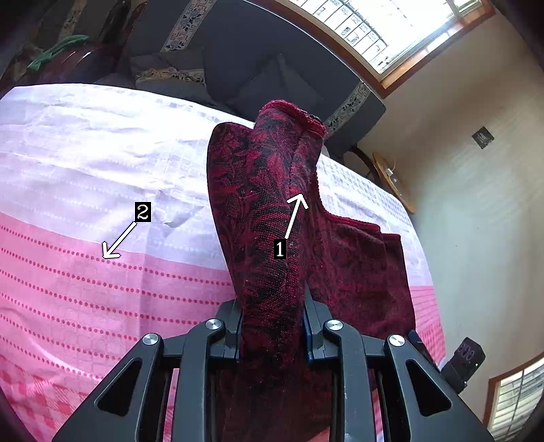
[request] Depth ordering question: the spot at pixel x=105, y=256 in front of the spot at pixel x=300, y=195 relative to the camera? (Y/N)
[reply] N
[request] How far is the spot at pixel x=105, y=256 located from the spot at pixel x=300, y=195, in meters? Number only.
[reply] 0.170
